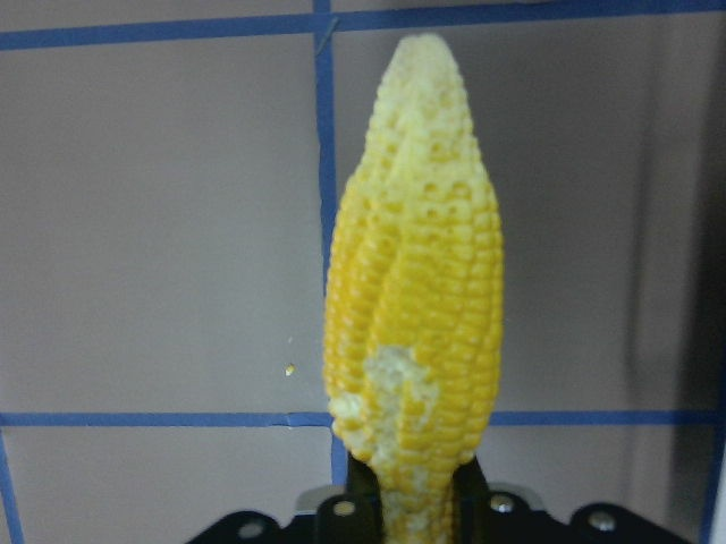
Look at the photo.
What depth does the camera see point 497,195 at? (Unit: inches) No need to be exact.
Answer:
approximately 13 inches
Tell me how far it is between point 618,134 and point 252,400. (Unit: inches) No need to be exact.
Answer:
approximately 12 inches
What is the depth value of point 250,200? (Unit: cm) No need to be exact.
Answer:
approximately 34 centimeters
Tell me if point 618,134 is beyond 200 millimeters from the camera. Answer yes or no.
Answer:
yes
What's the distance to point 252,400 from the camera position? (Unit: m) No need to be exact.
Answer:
approximately 0.37 meters
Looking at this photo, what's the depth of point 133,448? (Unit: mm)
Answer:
approximately 382 millimeters
